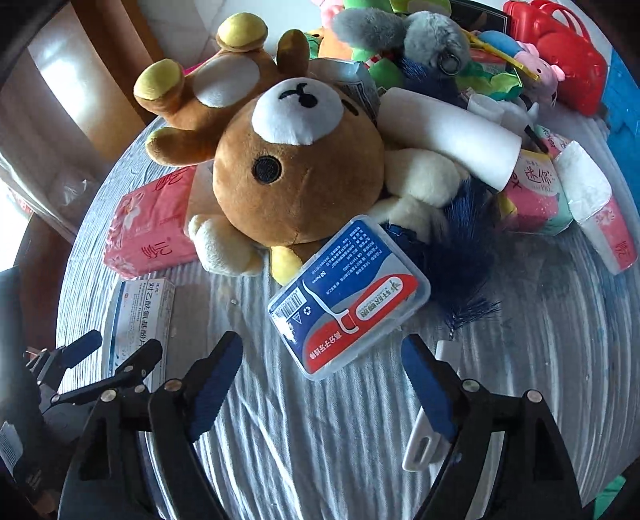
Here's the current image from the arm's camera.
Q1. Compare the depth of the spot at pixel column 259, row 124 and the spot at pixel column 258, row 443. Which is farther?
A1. The spot at pixel column 258, row 443

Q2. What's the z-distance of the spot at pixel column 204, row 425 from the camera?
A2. 0.074 metres

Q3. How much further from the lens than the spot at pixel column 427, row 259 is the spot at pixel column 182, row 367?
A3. 0.034 metres

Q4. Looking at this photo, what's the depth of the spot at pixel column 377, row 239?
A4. 0.112 metres

